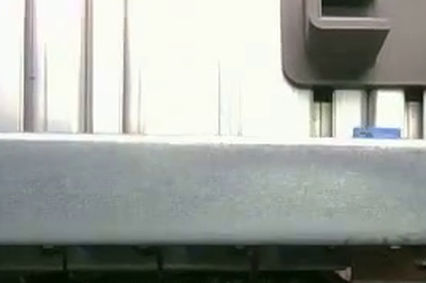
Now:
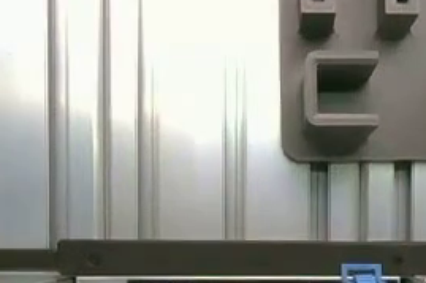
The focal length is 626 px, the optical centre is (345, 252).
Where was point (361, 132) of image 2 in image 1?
[369, 47]
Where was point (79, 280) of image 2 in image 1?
hidden
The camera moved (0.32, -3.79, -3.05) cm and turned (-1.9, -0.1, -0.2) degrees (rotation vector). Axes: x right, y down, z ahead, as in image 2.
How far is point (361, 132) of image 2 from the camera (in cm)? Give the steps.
In image 1: (369, 47)
Lens distortion: small
Without the rotation = (369, 47) rotated by (1.9, 0.1, 0.2) degrees = (371, 24)
Shift in y = 24 - 132 = -108 px
Pixels from centre = 24 - 252 = -228 px
Depth = (focal length * move down - pixels from centre * move ahead) / shift = (626 * (-3.79) - (-228) * (-3.05)) / (-108) = (-2372.54 - 695.4) / (-108) = -3067.94 / (-108) = 28.4 cm
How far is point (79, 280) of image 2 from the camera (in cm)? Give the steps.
In image 1: hidden, so can't triangulate
Estimated depth ~ 27.4 cm
